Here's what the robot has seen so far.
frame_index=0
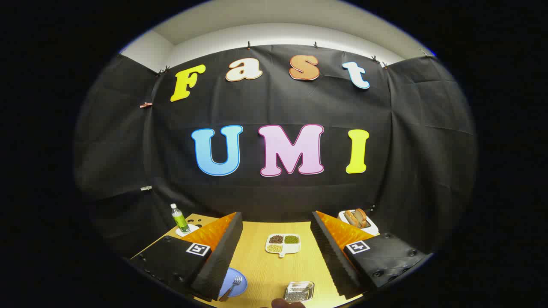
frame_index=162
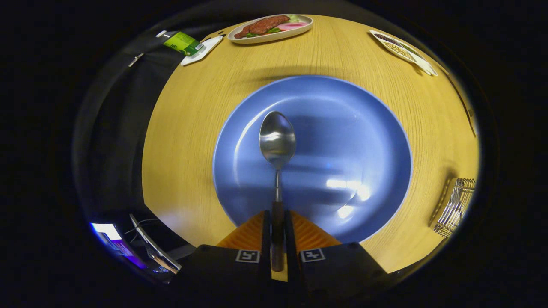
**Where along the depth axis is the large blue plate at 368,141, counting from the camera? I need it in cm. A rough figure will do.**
12

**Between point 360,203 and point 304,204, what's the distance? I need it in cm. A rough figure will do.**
6

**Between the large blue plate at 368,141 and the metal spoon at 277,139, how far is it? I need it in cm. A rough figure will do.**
9

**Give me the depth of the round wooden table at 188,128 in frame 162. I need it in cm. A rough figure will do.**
20

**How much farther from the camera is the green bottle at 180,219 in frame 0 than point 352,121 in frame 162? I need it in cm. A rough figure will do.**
41

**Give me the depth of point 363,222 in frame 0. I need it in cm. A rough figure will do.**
39

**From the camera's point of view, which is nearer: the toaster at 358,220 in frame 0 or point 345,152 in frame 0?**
toaster at 358,220 in frame 0

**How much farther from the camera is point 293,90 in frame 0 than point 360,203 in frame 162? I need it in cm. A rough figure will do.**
57

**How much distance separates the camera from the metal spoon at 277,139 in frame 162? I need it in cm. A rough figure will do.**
14

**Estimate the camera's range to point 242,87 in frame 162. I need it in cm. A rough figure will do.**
18

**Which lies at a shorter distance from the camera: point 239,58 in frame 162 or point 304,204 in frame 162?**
point 304,204 in frame 162

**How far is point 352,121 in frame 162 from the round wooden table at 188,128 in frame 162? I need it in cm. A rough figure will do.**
24

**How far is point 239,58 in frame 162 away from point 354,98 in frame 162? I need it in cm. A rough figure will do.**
22

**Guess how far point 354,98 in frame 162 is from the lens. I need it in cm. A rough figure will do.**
12

